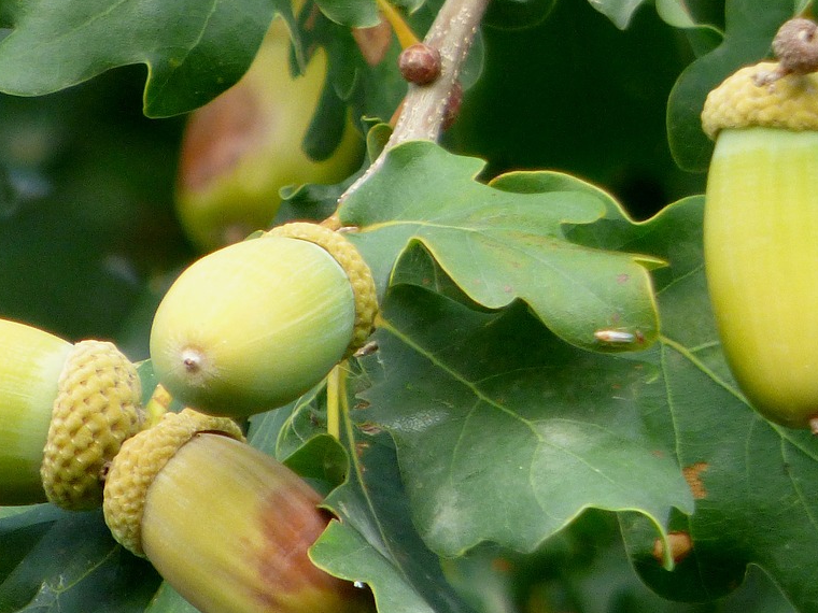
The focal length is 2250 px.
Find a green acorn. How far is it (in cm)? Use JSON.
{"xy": [797, 242], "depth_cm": 18.8}
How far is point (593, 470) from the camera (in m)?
0.193
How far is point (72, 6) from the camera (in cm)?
22.6
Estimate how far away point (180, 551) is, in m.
0.192
